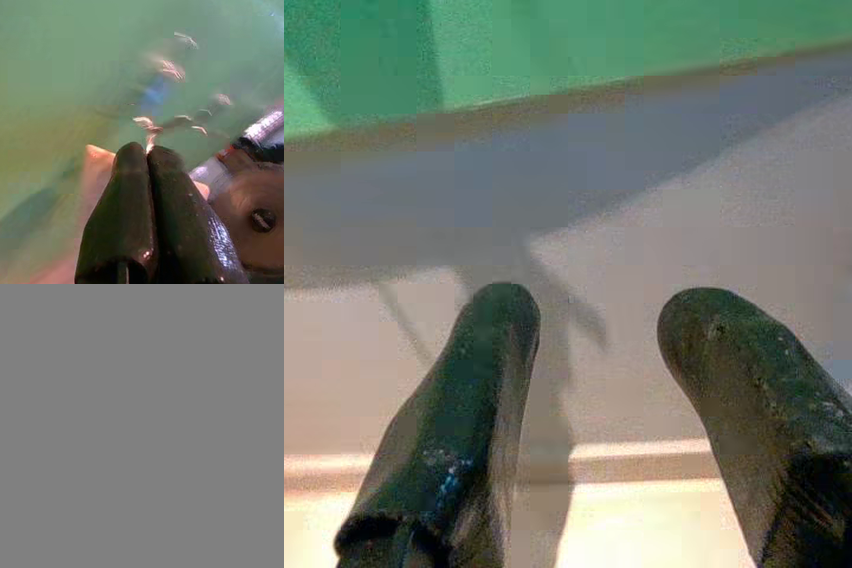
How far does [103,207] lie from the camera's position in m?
0.067

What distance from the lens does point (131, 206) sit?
0.208ft

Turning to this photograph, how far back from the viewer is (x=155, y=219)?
2.60 inches

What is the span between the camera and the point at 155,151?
3.61 inches

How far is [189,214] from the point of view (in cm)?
6.5

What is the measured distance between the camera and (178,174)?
0.077 meters

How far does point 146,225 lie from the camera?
6.1 cm

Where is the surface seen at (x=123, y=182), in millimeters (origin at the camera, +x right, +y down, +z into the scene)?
(-5, 10, 70)

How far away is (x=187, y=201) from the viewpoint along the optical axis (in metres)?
0.068

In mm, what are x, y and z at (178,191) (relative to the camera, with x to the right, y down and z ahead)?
(9, 12, 70)

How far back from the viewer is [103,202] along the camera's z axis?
0.068 m
